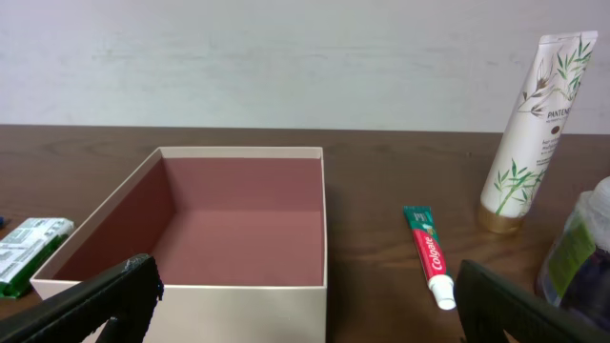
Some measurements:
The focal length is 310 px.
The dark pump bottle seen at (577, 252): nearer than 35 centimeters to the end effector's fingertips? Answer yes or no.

yes

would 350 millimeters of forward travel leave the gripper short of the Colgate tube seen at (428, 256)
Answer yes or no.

no

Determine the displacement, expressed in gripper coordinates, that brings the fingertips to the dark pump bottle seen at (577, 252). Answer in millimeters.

208 millimeters right / 82 millimeters down / 115 millimeters forward

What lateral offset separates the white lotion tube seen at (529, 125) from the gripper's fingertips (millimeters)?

213 millimeters right

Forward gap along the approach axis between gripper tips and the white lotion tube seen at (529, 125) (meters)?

around 0.210 meters

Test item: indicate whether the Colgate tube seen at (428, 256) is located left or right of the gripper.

right

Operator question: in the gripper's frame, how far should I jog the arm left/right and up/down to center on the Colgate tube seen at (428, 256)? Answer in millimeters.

123 millimeters right / 131 millimeters down

